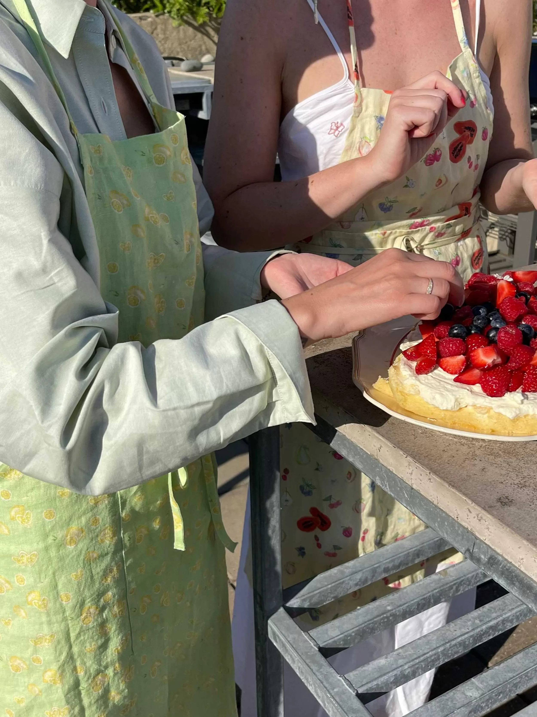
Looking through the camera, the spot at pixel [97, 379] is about 38 in away.
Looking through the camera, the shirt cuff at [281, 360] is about 40 in away.
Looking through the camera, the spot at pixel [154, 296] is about 45 in away.
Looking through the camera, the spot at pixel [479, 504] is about 40 in away.
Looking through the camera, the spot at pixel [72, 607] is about 45 in away.
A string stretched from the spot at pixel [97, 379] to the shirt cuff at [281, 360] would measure 7 in.
